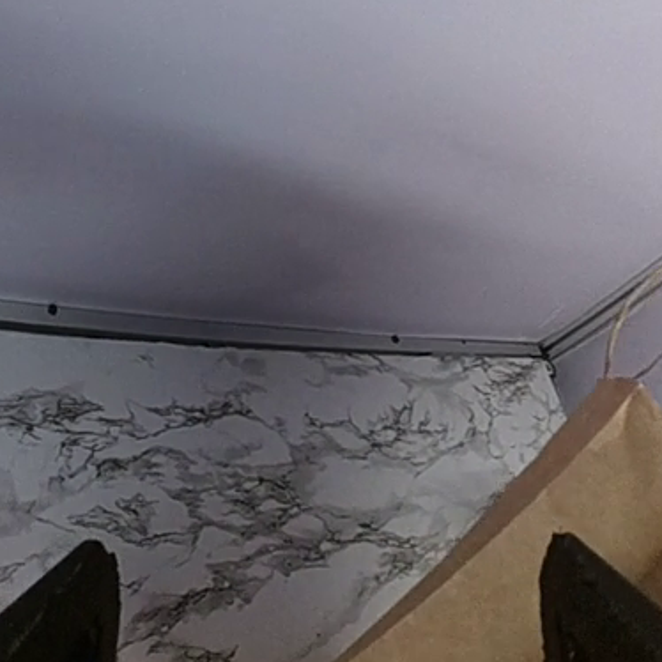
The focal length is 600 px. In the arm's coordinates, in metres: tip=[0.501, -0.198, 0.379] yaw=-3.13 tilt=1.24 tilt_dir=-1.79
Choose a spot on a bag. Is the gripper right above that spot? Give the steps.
Bag: at (620, 480)
Where the gripper would land: (35, 647)
Offset right in the image ≈ 0.140 m
Offset up in the image ≈ 0.045 m
Image right, in the arm's axes = (cos(yaw), sin(yaw)) = (cos(-3.13), sin(-3.13)) = (-1.000, -0.012)
Image up, in the arm's axes = (-sin(yaw), cos(yaw)) = (0.012, -1.000)
Move = offset right × image right + offset up × image up = 0.140 × (-1.000, -0.012) + 0.045 × (0.012, -1.000) = (-0.139, -0.047) m
Target = tip + move = (0.501, -0.198) + (-0.139, -0.047) = (0.362, -0.245) m
Distance to move = √((-0.139)² + (-0.047)²) = 0.147 m
Lined up (within 0.02 m)? 0.147 ≥ 0.02, so no
